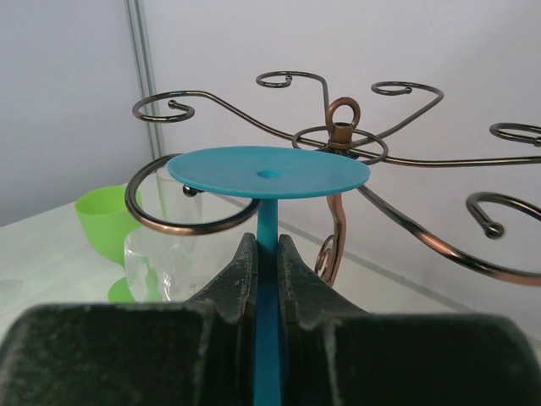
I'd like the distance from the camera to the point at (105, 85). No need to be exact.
Its depth is about 0.80 m.
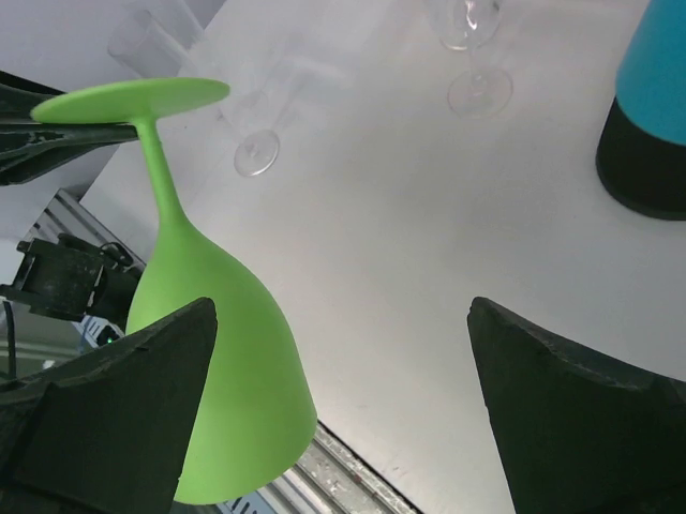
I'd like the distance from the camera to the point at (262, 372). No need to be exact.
Its depth is about 0.18 m.
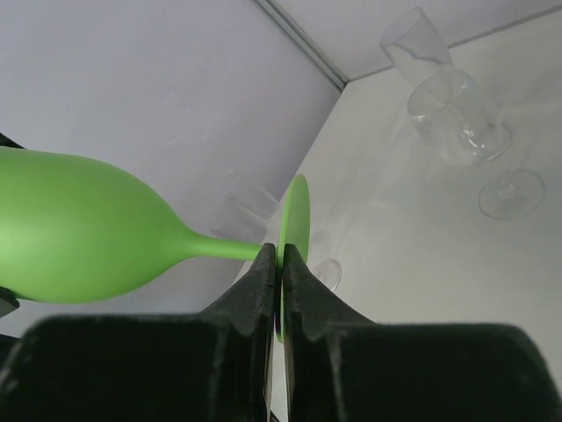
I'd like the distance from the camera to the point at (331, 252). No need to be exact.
Its depth is about 0.59 m.
